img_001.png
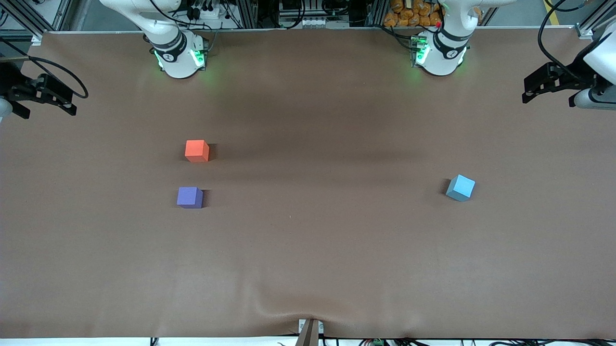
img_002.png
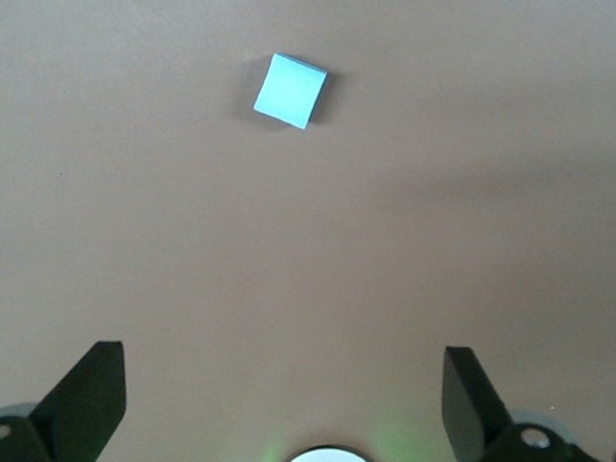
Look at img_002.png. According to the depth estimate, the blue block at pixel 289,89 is fifty-six centimetres from the camera.
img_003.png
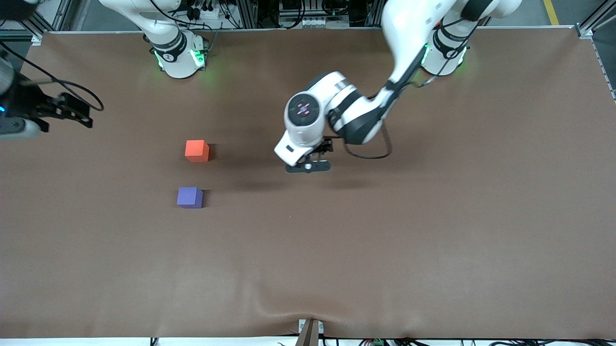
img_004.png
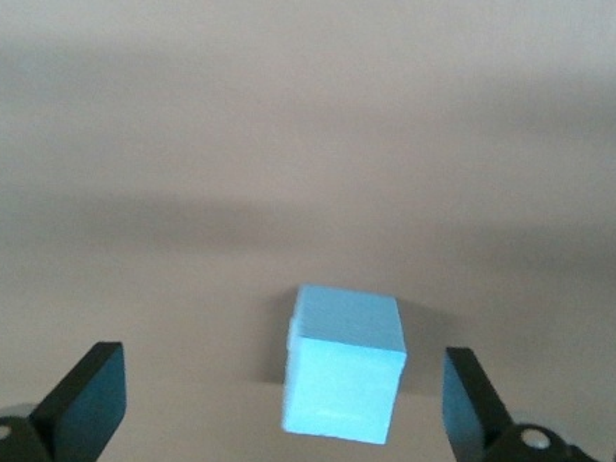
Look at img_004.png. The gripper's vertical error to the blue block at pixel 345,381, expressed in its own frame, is five centimetres down.
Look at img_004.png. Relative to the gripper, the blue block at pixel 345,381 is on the right.
